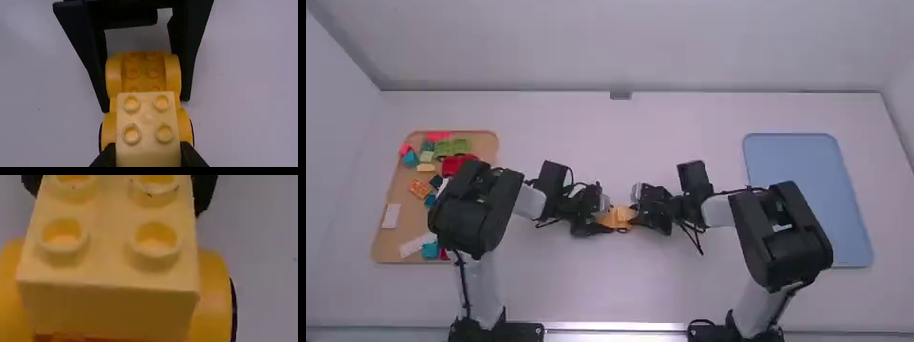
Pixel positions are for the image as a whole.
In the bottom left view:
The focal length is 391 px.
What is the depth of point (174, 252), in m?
0.069
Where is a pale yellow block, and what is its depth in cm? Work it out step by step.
Pixel: (109, 254)
Edge pixels: (23, 249), (198, 251)
Span in pixels = sqrt((198 - 23)^2 + (251 - 249)^2) = 175 px
True span ≈ 3.3 cm
Distance = focal length * true span / span in pixels = 391 * 3.3 / 175 = 7.4 cm
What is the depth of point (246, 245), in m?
0.139
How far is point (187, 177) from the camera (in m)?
0.084
